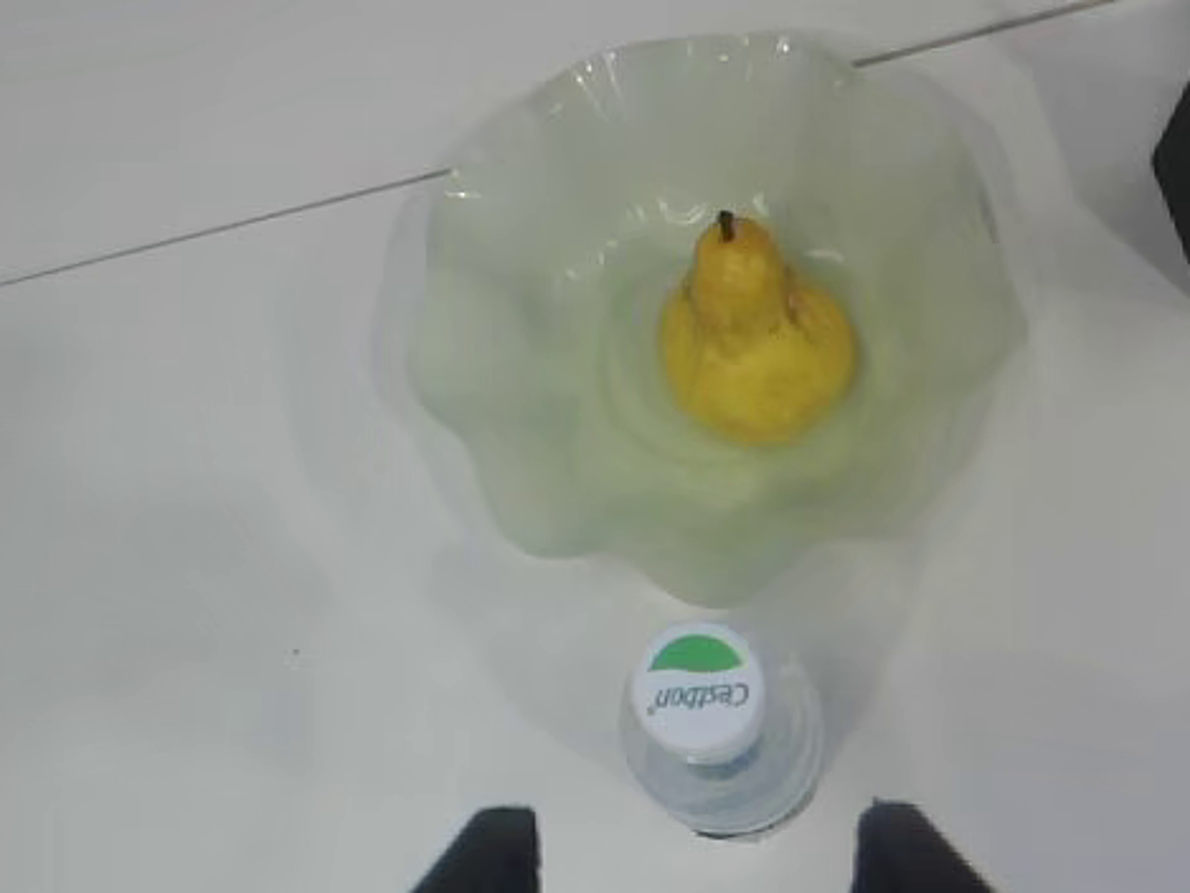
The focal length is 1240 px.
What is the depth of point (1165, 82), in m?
0.512
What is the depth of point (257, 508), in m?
0.506
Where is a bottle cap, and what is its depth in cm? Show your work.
Location: (699, 678)
Endpoints: (697, 625), (697, 762)
Apparent size = 762 - 625 = 137 px
True size ≈ 3.2 cm
Depth = focal length × true size / apparent size = 1240 × 3.2 / 137 = 29.0 cm
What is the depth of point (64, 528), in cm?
51.3
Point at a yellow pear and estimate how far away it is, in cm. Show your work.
Location: (754, 343)
Endpoints: (685, 280), (821, 416)
Apparent size = √((821 - 685)² + (416 - 280)²) = 192 px
True size ≈ 7.1 cm
Depth = focal length × true size / apparent size = 1240 × 7.1 / 192 = 45.9 cm
